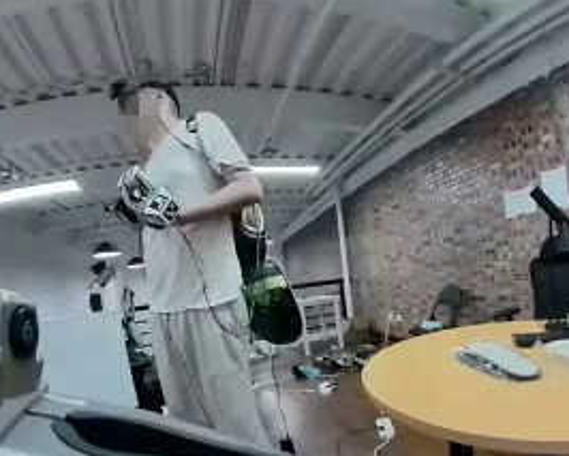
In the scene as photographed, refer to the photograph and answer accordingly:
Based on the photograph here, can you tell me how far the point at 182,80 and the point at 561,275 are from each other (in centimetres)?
347.8

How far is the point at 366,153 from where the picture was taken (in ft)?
13.761

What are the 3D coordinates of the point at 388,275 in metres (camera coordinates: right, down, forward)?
(1.359, 0.602, 4.103)

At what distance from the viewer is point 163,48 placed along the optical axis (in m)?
2.652

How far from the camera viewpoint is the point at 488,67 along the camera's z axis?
2317 mm

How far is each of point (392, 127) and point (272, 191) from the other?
253.8cm

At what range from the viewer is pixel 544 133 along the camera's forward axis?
188.3cm

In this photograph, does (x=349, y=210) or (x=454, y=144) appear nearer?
(x=454, y=144)

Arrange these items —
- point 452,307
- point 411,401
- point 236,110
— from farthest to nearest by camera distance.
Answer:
1. point 236,110
2. point 452,307
3. point 411,401

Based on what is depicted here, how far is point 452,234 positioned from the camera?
2.890 m

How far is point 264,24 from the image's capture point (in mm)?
2482

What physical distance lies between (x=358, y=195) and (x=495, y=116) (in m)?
2.712

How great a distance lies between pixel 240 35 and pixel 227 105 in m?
0.769

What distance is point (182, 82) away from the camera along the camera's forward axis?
124.43 inches

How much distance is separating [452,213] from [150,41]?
9.935 feet

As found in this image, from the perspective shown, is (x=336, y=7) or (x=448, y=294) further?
(x=448, y=294)

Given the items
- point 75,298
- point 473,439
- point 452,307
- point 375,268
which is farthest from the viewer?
point 75,298

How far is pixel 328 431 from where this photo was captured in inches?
73.35

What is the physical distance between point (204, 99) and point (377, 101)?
1850 millimetres

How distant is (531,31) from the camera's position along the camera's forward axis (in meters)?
1.700

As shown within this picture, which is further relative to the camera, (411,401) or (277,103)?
(277,103)

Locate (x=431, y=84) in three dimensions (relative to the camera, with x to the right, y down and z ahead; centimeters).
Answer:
(121.2, -132.8, 264.6)

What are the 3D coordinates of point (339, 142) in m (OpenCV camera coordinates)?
(0.718, -1.203, 4.520)
